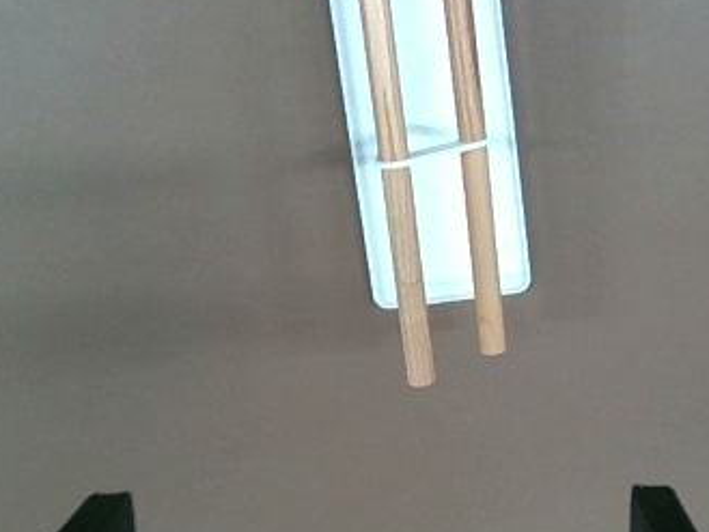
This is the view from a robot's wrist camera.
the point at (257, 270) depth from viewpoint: 56.9 cm
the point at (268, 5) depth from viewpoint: 51.9 cm
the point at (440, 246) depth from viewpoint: 53.0 cm
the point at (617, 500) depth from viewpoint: 59.7 cm
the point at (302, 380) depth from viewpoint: 58.9 cm
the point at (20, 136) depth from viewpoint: 55.6 cm
